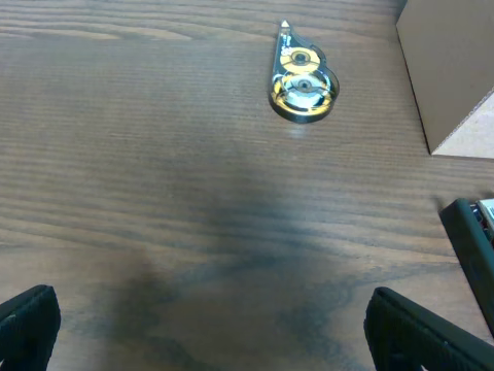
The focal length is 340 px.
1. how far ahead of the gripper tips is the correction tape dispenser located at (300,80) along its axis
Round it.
17 centimetres from the fingertips.
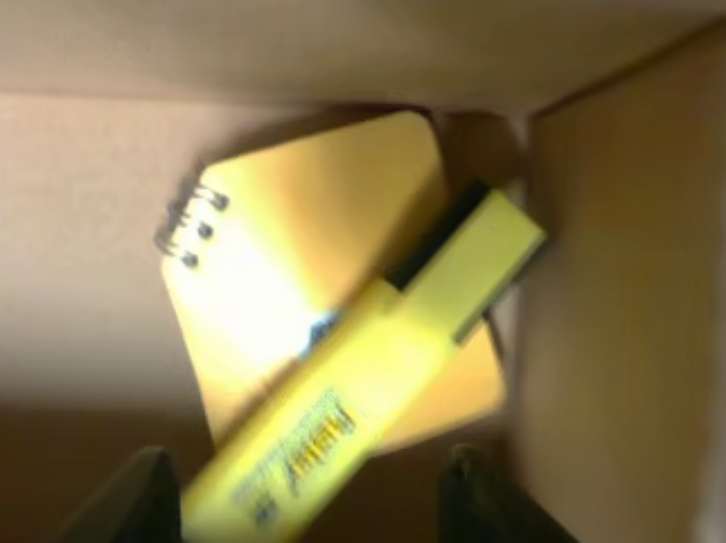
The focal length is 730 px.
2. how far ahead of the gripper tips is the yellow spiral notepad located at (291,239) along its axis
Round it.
9 centimetres from the fingertips.
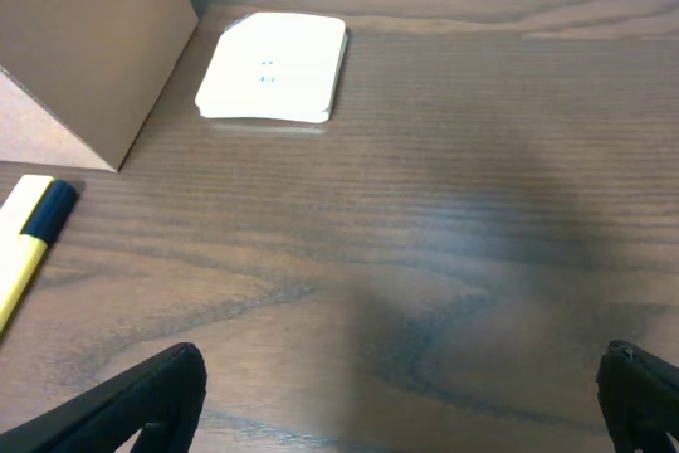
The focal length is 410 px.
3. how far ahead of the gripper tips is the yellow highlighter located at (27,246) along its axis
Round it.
10 centimetres from the fingertips.
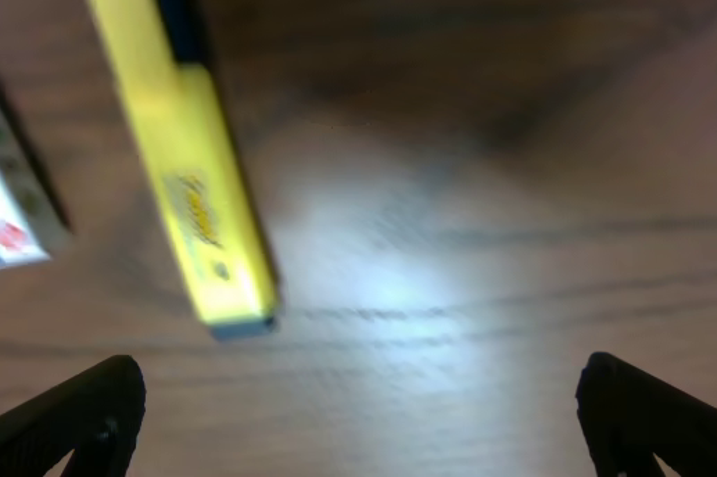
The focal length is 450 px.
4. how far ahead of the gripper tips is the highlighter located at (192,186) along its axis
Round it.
5 centimetres from the fingertips.
